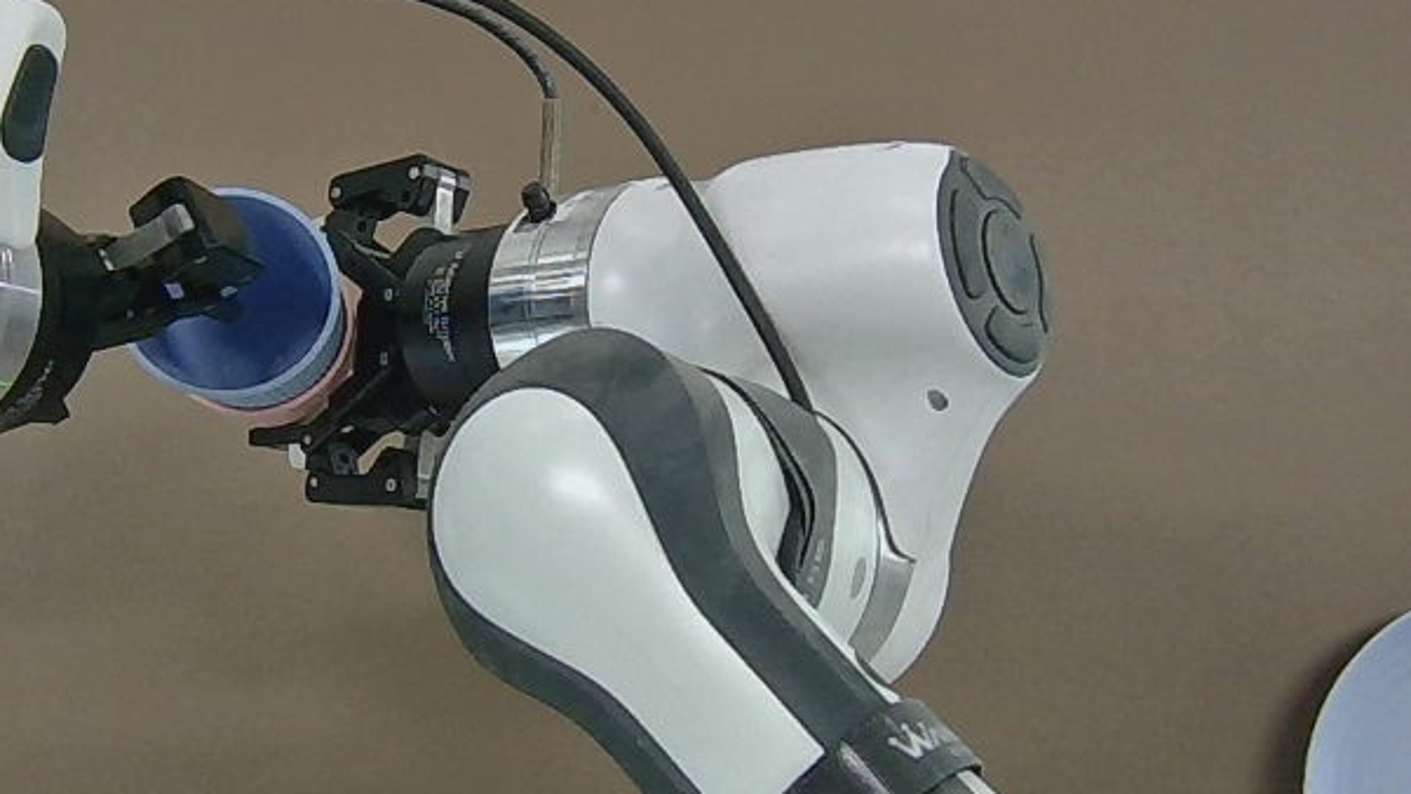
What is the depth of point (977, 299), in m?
0.46
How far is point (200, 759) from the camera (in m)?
0.84
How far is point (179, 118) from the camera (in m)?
0.88
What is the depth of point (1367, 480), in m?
0.85
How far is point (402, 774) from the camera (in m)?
0.84
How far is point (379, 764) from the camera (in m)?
0.84
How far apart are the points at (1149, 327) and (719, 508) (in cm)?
54.6
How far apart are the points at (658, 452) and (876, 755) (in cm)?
9.4
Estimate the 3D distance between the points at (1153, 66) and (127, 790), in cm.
67.7
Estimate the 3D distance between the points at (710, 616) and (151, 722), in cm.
53.0
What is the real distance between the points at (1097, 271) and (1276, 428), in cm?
12.5
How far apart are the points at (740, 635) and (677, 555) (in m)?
0.03
